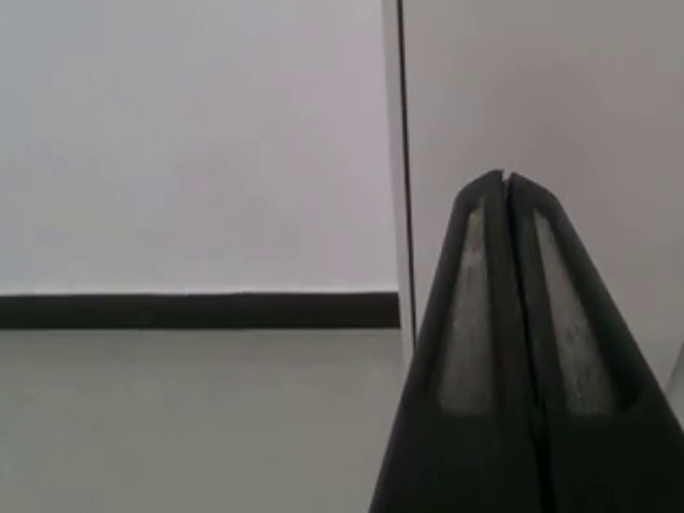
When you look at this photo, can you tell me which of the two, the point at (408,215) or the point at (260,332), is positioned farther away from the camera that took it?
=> point at (260,332)
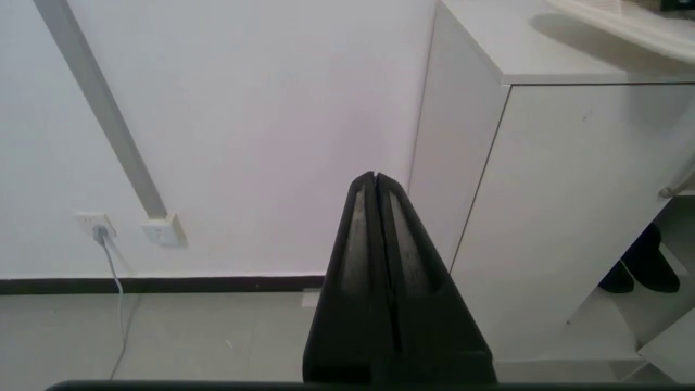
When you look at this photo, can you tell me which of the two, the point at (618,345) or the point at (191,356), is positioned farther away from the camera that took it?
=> point at (191,356)
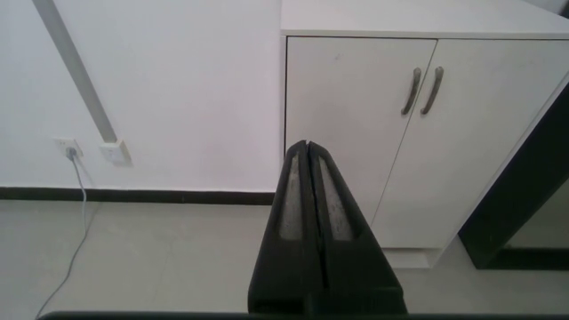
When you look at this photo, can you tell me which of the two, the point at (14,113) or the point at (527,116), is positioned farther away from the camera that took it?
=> point at (14,113)
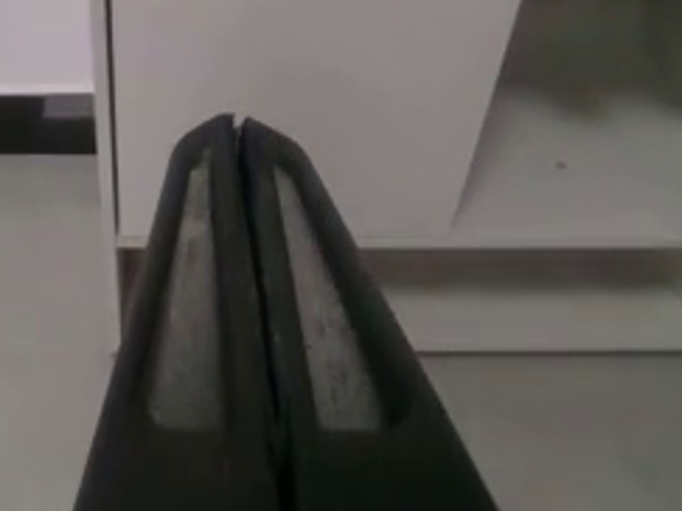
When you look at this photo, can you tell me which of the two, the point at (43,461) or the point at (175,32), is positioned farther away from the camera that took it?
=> point at (43,461)
